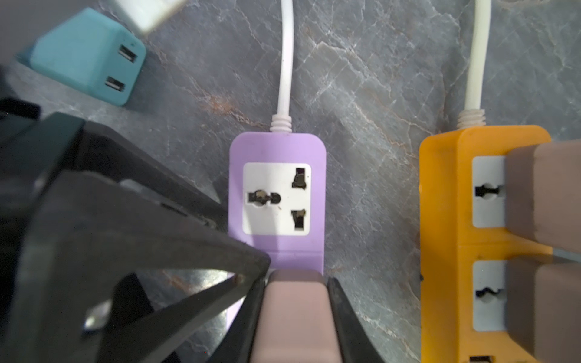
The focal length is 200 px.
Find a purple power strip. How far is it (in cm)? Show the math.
Location: (293, 251)
Edges: (228, 201), (324, 203)
Apparent size = √((324 - 228)² + (203 - 201)²) = 96 px
Physical size ≈ 4.8 cm
Depth = focal length × physical size / apparent size = 200 × 4.8 / 96 = 10.0 cm
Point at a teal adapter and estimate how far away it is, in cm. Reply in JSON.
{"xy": [89, 53], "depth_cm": 10.7}
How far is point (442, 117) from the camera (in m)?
0.13
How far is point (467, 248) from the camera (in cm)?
10.4
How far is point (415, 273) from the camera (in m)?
0.14
